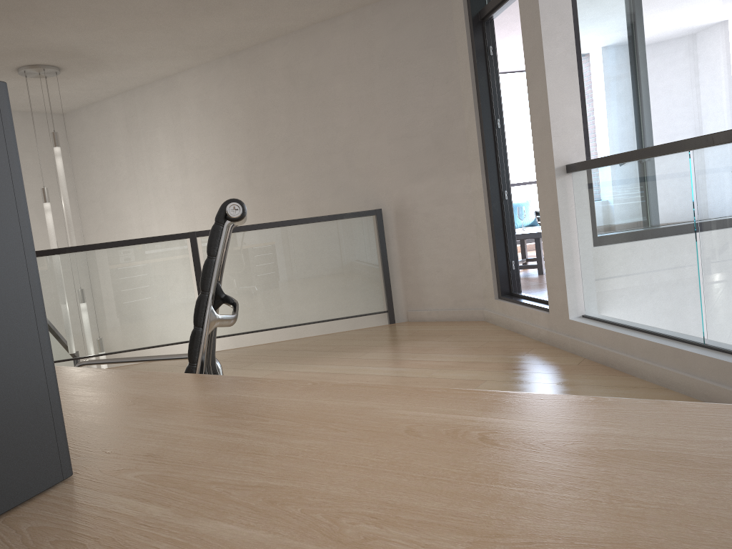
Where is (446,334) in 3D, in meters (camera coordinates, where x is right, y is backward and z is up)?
(0.60, -4.76, -0.45)

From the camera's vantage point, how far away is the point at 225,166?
652 cm

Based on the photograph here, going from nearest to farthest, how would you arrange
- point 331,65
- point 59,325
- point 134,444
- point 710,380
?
point 134,444
point 710,380
point 59,325
point 331,65

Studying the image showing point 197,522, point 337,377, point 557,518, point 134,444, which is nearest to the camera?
point 557,518

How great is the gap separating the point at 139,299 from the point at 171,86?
278cm

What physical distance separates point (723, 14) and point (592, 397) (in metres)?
4.34

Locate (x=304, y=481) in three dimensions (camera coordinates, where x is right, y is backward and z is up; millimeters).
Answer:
(-45, -464, -151)

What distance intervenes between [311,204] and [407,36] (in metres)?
1.74

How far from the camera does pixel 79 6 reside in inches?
180

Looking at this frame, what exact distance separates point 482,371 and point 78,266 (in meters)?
3.33

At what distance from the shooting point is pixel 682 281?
112 inches

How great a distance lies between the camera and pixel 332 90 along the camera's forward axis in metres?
5.64

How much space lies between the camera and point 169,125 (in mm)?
6899

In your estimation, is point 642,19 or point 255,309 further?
point 255,309

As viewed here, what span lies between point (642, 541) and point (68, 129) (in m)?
8.79

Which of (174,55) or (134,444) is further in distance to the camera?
(174,55)

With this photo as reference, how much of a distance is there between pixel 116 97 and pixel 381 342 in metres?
4.72

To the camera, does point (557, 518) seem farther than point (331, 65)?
No

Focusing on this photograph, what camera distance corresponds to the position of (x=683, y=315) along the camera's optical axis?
9.43 feet

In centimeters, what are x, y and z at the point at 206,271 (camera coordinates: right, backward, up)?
(-25, -101, 0)

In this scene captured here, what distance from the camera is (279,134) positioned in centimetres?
605

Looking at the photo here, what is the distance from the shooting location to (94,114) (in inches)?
300

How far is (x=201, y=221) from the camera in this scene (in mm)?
6830
